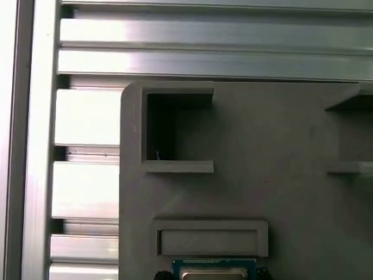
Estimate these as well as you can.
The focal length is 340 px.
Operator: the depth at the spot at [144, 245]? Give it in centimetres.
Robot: 17.6
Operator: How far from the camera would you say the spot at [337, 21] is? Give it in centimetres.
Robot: 19.2
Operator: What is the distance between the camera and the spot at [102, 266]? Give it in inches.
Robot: 7.3
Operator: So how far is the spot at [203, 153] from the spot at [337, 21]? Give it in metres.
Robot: 0.108
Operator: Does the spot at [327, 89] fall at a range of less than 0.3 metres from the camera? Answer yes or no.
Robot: Yes
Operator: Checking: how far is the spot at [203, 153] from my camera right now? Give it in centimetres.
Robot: 18.0
